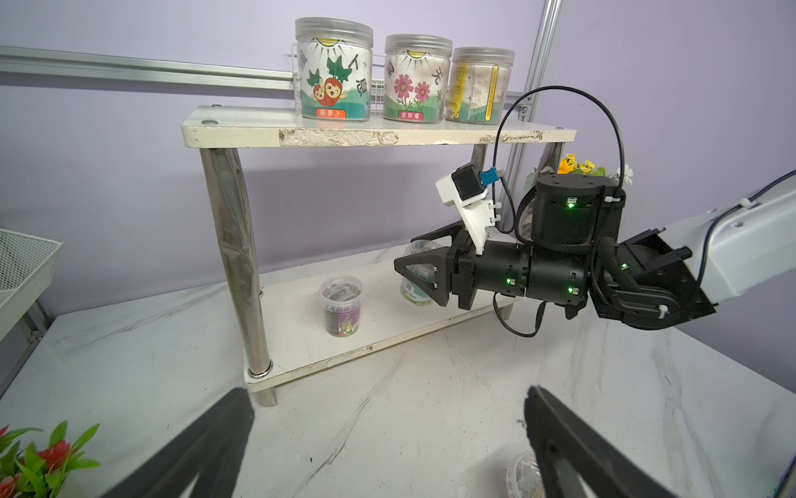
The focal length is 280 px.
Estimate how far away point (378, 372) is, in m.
0.45
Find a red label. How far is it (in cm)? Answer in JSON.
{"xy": [324, 113], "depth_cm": 30.3}
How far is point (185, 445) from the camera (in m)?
0.07
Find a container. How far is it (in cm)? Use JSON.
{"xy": [336, 42], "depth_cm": 27.7}
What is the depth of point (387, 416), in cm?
39.3
